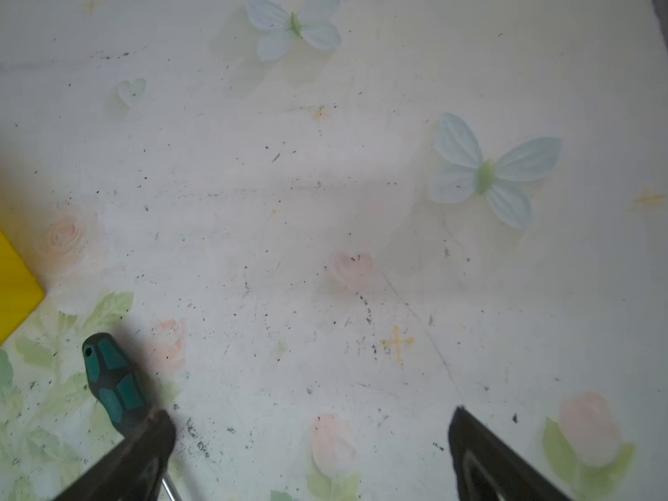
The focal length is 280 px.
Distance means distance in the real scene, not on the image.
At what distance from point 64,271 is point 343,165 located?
280 millimetres

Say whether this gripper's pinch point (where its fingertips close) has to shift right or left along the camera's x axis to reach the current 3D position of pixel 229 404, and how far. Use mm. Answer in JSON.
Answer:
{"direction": "left", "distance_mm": 77}

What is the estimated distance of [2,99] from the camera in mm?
292

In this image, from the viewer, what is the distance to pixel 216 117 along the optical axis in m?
0.28

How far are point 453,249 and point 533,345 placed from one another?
8.9cm

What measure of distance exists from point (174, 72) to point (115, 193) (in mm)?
136

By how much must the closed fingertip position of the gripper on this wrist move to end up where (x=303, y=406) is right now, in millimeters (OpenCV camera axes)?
(-16, 62, 125)

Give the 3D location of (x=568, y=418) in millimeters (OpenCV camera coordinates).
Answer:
(169, 114, 214)

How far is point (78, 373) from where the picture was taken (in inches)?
8.82

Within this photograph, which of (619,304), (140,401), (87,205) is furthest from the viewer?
(87,205)

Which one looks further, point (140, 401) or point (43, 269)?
point (43, 269)

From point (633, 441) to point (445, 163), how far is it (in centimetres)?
23.2

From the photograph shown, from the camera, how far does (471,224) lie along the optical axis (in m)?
0.25

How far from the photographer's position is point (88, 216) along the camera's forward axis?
257 mm

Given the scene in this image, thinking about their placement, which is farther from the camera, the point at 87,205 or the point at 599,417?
the point at 87,205

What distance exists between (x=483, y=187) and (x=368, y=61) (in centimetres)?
16.0

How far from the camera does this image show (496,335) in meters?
0.23

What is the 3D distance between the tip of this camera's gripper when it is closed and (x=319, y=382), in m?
0.14

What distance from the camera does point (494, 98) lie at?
27.5cm

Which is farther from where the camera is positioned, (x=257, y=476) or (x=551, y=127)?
(x=551, y=127)

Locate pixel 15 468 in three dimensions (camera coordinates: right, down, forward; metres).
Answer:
(-0.271, 0.172, 0.207)

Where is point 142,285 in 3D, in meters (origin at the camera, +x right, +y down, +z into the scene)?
(-0.176, 0.030, 0.241)

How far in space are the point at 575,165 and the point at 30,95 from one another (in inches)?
21.73

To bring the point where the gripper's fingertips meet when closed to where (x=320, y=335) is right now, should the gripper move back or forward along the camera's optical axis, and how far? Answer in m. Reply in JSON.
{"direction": "forward", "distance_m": 0.137}

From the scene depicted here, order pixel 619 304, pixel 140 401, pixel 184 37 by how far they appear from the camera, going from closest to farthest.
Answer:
pixel 140 401
pixel 619 304
pixel 184 37

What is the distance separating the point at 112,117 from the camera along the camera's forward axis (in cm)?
28.2

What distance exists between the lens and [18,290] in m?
0.22
